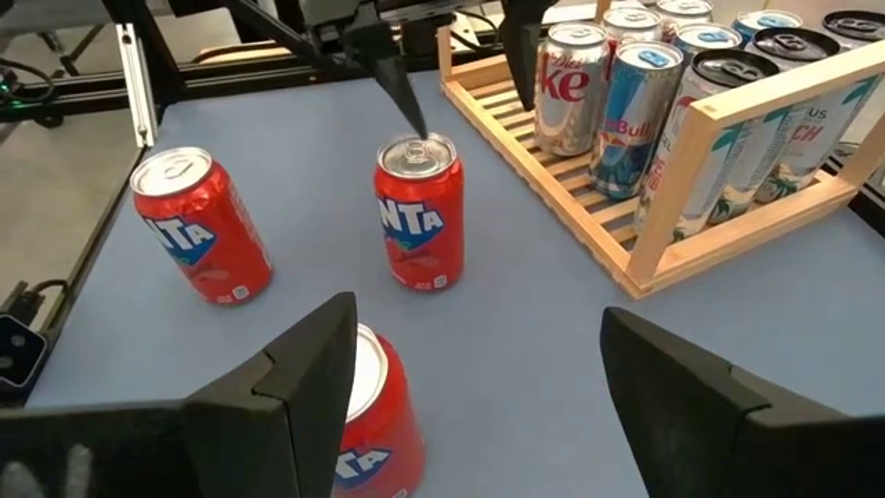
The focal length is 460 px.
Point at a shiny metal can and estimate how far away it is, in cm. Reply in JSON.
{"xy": [573, 85], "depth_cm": 42.4}
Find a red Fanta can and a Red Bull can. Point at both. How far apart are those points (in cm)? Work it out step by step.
Red Fanta can: at (379, 469), depth ≈ 21.8 cm
Red Bull can: at (646, 69), depth ≈ 34.8 cm
Offset in the image plane ≈ 30.8 cm
Depth offset = 34.8 − 21.8 = 13.0 cm
Straight-line distance = √(offset in the image plane² + depth offset²) = √(30.8² + 13.0²) = 33.4 cm
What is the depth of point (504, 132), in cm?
50.6
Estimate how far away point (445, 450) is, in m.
0.291
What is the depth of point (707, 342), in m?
0.336
